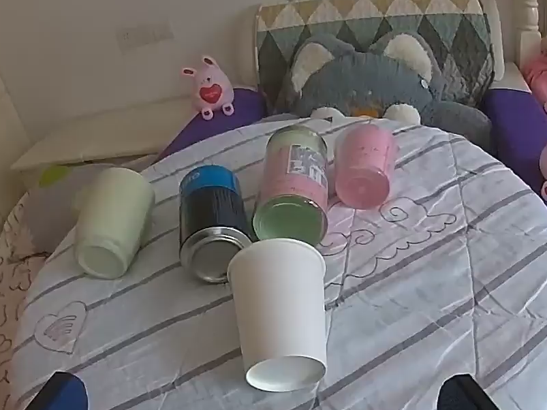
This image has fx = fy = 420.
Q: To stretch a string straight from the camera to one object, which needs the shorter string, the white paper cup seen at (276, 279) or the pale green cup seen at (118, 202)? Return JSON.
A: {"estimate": "the white paper cup"}
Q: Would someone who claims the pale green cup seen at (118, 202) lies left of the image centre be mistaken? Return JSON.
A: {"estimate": "no"}
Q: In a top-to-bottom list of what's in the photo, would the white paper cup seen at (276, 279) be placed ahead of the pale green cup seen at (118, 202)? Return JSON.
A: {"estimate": "no"}
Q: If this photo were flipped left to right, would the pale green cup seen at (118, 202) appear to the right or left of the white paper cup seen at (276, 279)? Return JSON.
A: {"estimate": "right"}
